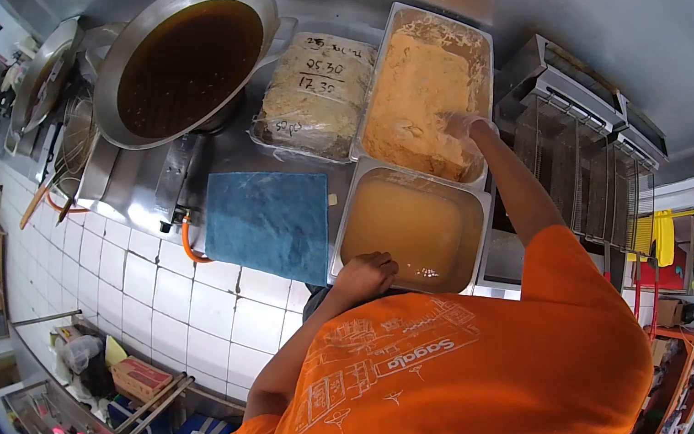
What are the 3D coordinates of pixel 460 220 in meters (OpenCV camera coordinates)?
(0.285, 0.010, 0.669)

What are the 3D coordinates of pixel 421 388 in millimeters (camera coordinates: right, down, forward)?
(65, 161, 218)

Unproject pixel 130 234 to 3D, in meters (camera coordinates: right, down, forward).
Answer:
(-1.498, 0.137, 1.506)

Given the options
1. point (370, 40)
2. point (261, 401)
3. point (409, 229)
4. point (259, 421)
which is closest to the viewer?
point (259, 421)

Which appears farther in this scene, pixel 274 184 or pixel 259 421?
pixel 274 184

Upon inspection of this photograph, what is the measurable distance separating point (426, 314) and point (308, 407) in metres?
0.208

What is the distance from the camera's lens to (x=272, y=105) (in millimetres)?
671

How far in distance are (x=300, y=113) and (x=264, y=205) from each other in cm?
25.8

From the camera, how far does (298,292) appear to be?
5.115 feet

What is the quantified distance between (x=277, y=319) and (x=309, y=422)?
1.387 m

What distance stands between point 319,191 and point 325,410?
55.8 centimetres

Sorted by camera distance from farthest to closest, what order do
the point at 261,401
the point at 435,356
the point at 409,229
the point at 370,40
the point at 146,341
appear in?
1. the point at 146,341
2. the point at 370,40
3. the point at 409,229
4. the point at 261,401
5. the point at 435,356

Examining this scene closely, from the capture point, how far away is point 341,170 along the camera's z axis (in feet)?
2.517

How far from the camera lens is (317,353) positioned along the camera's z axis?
37.6 centimetres

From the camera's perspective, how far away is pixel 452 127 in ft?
1.948

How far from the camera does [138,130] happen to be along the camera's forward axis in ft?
1.676

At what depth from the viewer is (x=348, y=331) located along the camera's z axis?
16.21 inches

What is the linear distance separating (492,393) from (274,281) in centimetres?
148.1

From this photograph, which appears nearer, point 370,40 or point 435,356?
point 435,356

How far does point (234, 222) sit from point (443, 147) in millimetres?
612

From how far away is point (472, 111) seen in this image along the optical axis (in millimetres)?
718

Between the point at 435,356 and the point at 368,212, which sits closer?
the point at 435,356

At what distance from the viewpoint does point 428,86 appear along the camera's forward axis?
76.6cm
